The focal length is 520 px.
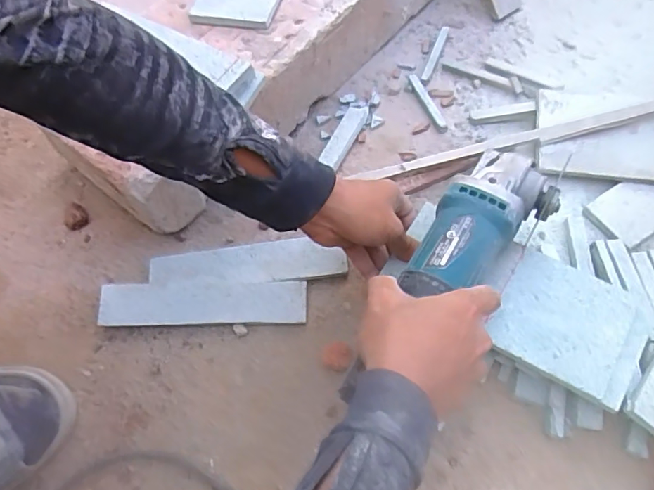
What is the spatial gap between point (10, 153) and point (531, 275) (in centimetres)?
62.6

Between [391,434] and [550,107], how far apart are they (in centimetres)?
44.7

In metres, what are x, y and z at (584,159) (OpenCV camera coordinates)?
(0.272, -0.091, 0.545)

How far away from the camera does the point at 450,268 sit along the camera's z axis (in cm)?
38.4

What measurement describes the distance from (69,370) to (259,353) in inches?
7.30

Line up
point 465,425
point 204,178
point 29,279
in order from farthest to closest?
point 29,279 > point 465,425 > point 204,178

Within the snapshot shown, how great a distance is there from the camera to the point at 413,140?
60.6cm

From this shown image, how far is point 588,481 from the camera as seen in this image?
0.416 metres

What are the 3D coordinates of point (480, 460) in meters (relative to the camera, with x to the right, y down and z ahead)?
(0.127, 0.178, 0.433)

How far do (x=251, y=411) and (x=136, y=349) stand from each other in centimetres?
13.3

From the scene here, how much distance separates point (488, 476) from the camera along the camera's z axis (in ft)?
1.397

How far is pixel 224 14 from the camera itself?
57.7 centimetres

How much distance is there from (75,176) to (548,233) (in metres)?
0.541

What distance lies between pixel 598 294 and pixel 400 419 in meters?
0.255

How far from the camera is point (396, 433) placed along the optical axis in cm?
27.4

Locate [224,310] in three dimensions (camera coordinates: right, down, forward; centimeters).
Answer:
(-9.8, 6.2, 50.0)

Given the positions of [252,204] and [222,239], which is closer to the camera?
[252,204]

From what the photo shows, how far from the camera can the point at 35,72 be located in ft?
0.853

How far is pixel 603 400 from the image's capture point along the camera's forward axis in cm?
40.4

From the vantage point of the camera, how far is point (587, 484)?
16.36 inches

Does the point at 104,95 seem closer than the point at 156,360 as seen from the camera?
Yes

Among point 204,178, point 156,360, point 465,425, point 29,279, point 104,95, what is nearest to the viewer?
point 104,95

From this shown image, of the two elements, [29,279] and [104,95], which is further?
[29,279]
